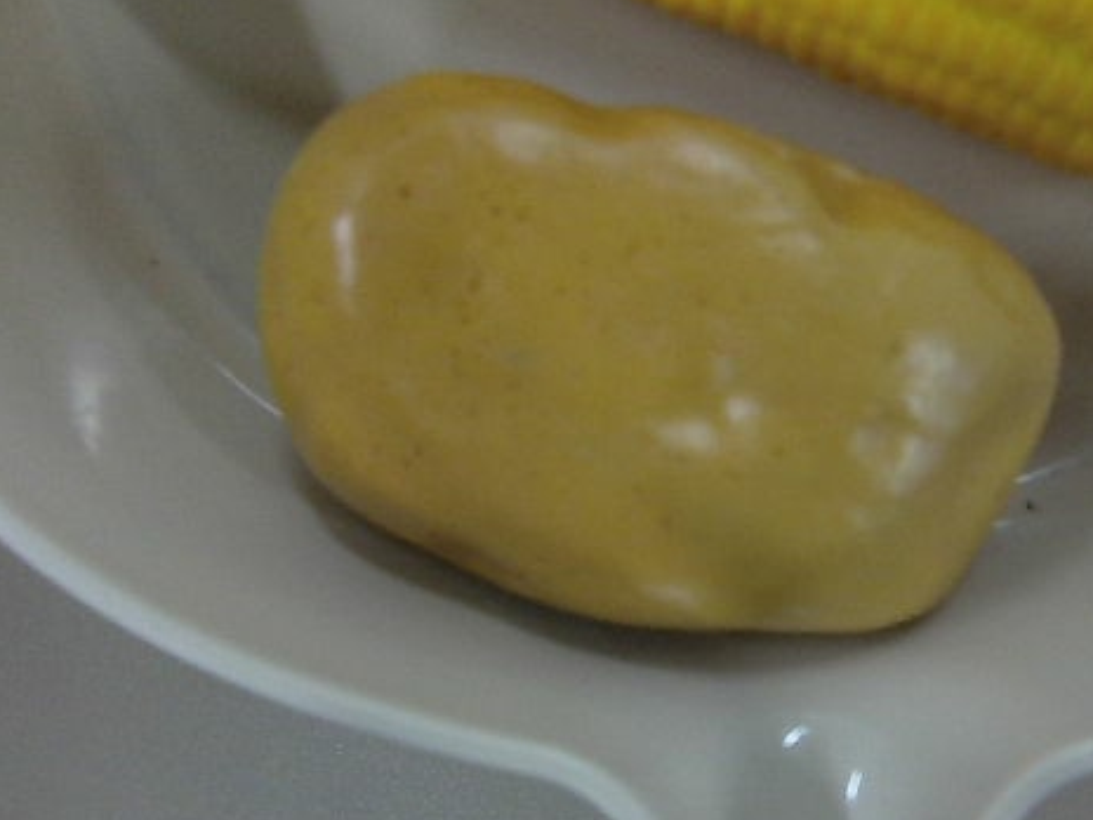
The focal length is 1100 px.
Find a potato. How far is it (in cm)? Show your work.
Location: (667, 368)
Edges: (266, 233), (1007, 493)
Size in pixels = sqrt((1007 - 266)**2 + (493 - 233)**2) = 785 px
True size ~ 10.5 cm
Depth = focal length * true size / size in pixels = 1100 * 10.5 / 785 = 14.7 cm
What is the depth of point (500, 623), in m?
0.139
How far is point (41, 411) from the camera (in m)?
0.128
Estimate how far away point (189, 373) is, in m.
0.156
